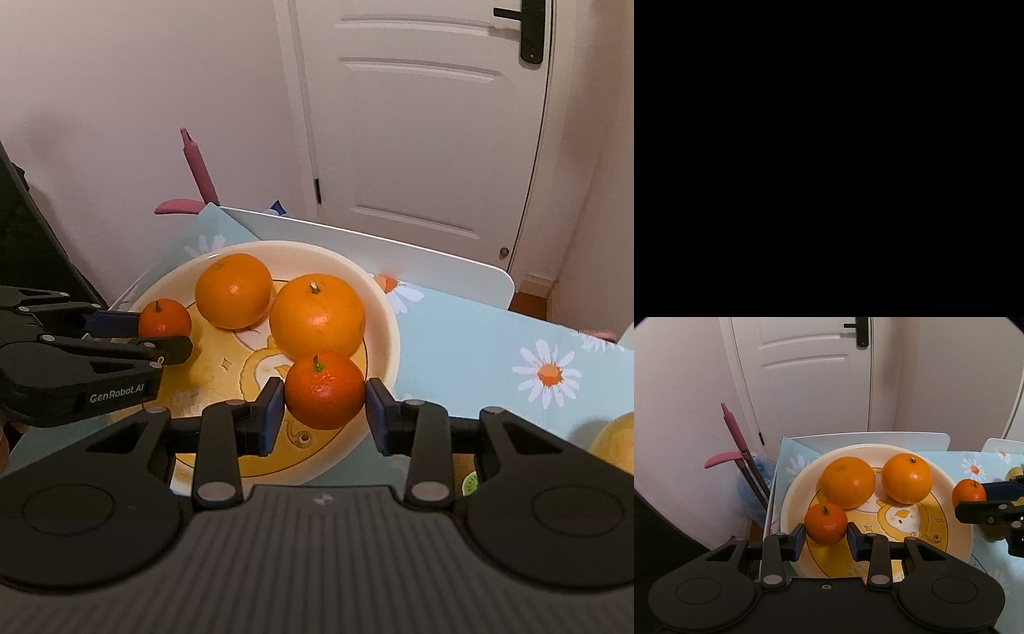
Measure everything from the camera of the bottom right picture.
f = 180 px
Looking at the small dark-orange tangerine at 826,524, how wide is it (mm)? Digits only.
36
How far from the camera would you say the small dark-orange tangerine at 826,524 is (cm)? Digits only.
14.0
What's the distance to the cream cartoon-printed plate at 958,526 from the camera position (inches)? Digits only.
6.2
